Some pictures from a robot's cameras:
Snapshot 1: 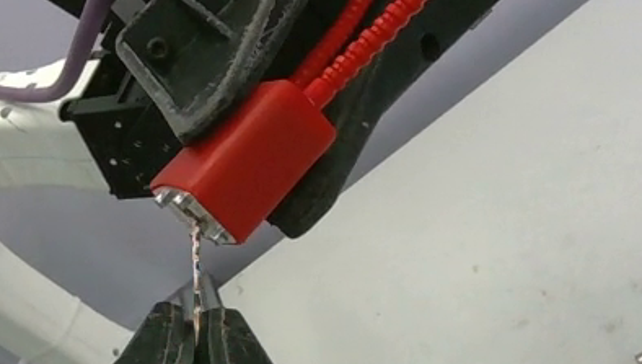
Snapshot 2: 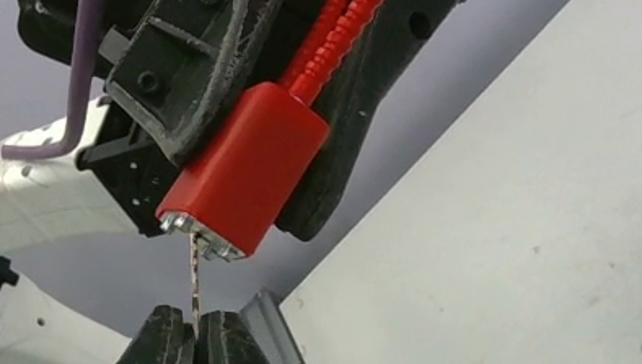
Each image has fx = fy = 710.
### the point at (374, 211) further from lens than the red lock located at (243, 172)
Yes

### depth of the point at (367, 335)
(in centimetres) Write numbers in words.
Seventy-two centimetres

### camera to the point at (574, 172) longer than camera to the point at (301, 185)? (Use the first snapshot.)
Yes

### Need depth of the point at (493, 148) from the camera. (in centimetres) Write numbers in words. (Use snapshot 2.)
Seventy-six centimetres

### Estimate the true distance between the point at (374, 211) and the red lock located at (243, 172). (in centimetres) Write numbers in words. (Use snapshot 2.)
Seventy-one centimetres

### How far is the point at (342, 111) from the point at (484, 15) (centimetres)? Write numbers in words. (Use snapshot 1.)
Eight centimetres

